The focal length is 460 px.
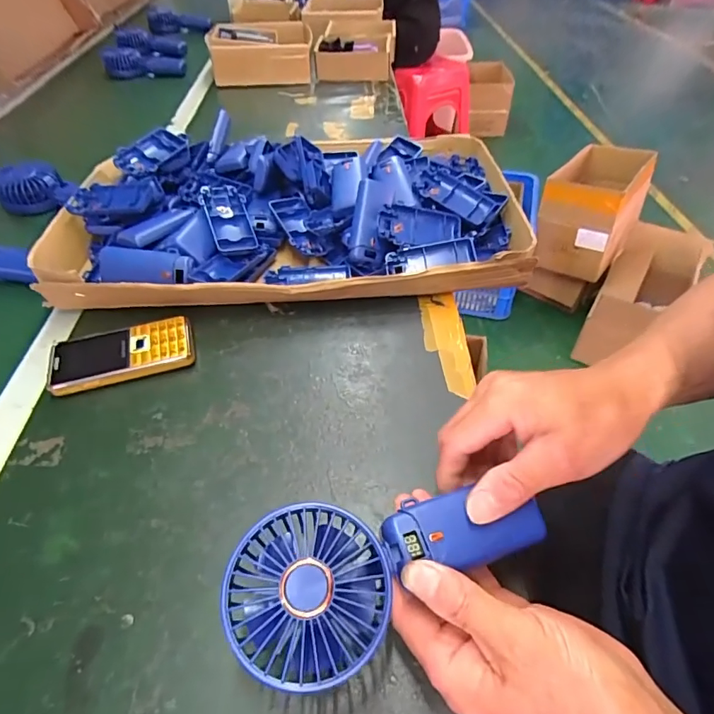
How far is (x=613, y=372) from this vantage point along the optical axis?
29.3 cm

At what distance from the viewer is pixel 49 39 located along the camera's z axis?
1.333m

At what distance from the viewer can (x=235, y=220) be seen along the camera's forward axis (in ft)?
1.754

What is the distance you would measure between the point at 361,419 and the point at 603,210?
4.025 feet

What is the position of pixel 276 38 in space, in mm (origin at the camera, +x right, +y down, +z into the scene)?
(-182, -724, 1051)

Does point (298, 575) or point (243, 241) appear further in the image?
point (243, 241)

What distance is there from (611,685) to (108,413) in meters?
0.402

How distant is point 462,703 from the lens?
0.733ft

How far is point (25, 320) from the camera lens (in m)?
0.615

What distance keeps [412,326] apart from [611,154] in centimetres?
145.5

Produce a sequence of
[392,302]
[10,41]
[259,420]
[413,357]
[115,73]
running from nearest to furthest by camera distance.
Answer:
[259,420], [413,357], [392,302], [115,73], [10,41]

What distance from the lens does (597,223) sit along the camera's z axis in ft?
4.298

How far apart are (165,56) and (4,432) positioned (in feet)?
3.645

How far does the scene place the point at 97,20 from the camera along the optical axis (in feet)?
4.330

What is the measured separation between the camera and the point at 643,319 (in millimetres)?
1217

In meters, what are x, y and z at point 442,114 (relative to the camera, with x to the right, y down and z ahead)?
(0.410, -1.168, 2.224)

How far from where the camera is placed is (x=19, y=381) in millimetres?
431

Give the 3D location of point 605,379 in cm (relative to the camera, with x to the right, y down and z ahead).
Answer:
(15.5, 1.4, 28.8)

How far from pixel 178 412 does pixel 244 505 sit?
0.372 ft

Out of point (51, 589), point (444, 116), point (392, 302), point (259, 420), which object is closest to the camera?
point (51, 589)

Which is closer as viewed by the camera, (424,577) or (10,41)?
(424,577)

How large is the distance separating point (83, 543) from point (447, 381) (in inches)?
12.31

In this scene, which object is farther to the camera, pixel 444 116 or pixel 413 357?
pixel 444 116
